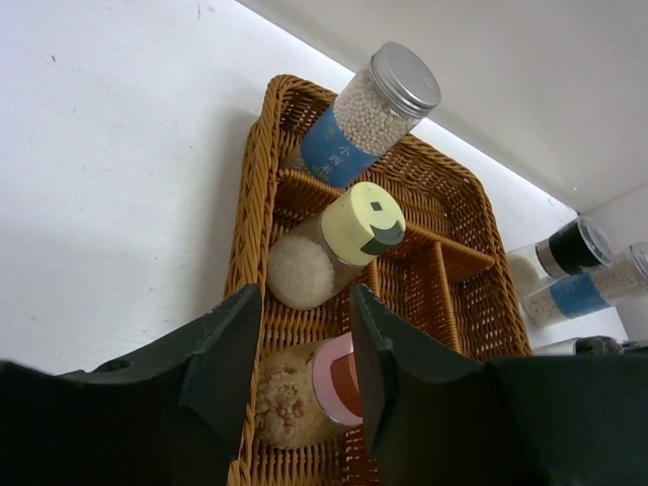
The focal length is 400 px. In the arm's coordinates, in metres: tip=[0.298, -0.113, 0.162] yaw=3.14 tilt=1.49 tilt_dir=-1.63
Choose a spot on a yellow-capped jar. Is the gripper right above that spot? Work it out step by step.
Yellow-capped jar: at (322, 253)
Going straight down, the gripper lands at: (182, 383)
Gap right in the picture ≈ 0.057 m
Gap up in the picture ≈ 0.077 m
Picture right, in the arm's axes = (cos(yaw), sin(yaw)) = (cos(3.14), sin(3.14)) = (-1.000, 0.002)
Picture up, in the arm's axes = (-sin(yaw), cos(yaw)) = (-0.002, -1.000)
Move = gap right × picture right + gap up × picture up = 0.057 × (-1.000, 0.002) + 0.077 × (-0.002, -1.000) = (-0.057, -0.077) m
Target = tip + move = (0.298, -0.113) + (-0.057, -0.077) = (0.241, -0.190) m
Distance to move = √((-0.057)² + (-0.077)²) = 0.096 m
Lined up (within 0.02 m)? 0.096 ≥ 0.02, so no
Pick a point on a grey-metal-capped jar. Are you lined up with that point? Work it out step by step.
Grey-metal-capped jar: at (395, 91)
Going straight down, the gripper lands at: (182, 383)
Gap right in the picture ≈ 0.064 m
Gap up in the picture ≈ 0.167 m
Picture right, in the arm's axes = (cos(yaw), sin(yaw)) = (cos(3.14), sin(3.14)) = (-1.000, 0.002)
Picture up, in the arm's axes = (-sin(yaw), cos(yaw)) = (-0.002, -1.000)
Move = gap right × picture right + gap up × picture up = 0.064 × (-1.000, 0.002) + 0.167 × (-0.002, -1.000) = (-0.064, -0.167) m
Target = tip + move = (0.298, -0.113) + (-0.064, -0.167) = (0.234, -0.280) m
Distance to move = √((-0.064)² + (-0.167)²) = 0.179 m
Lined up (within 0.02 m)? 0.179 ≥ 0.02, so no
